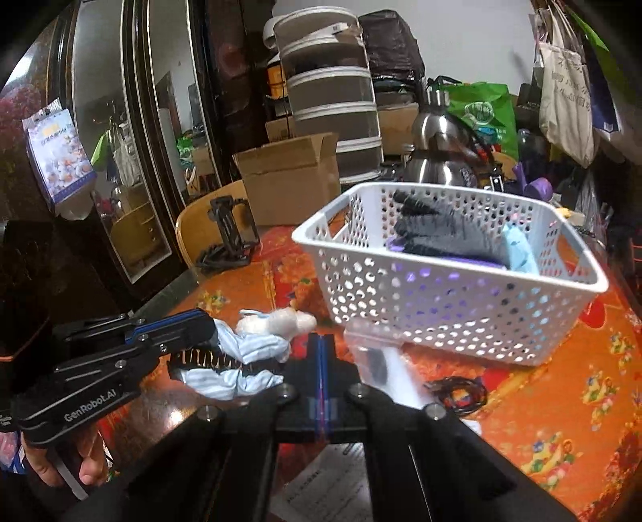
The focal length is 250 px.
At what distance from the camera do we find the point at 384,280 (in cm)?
19.8

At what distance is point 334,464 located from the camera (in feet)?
0.489

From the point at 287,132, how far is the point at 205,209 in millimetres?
659

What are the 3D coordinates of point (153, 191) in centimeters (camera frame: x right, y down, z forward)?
(-58.0, -29.9, 69.2)

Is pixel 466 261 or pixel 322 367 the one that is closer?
pixel 322 367

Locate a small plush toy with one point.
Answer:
(277, 322)

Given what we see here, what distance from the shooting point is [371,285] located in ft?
0.687

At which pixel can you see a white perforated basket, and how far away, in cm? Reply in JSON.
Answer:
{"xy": [461, 304], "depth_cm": 17.2}

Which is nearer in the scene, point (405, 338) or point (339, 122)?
point (405, 338)

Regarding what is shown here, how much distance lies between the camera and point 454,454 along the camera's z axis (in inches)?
1.81

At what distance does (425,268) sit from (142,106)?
0.960 meters

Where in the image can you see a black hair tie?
(461, 394)

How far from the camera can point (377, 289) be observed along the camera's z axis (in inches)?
8.25

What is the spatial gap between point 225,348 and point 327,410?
0.092 metres

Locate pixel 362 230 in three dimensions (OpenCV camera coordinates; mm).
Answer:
(68, -69, 367)

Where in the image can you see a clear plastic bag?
[381, 362]

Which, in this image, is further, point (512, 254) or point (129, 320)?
point (512, 254)

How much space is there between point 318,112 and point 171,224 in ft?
2.122

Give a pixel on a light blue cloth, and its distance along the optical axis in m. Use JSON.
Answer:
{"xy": [520, 249], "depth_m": 0.207}

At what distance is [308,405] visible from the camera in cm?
7.4

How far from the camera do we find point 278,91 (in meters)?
0.980

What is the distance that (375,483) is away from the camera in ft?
0.146
